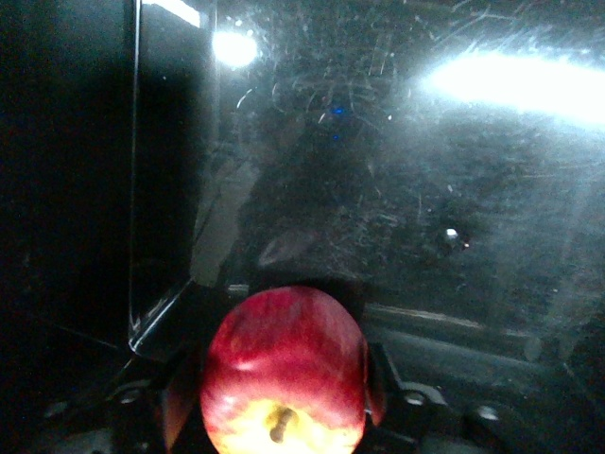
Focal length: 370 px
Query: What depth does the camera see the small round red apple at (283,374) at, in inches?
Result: 4.8
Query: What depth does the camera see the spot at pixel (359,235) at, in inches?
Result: 6.6
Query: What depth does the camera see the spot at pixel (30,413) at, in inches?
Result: 5.6
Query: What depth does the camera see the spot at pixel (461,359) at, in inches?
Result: 7.2
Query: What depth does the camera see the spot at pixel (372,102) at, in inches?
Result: 5.8
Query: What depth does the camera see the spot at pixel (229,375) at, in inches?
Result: 4.9
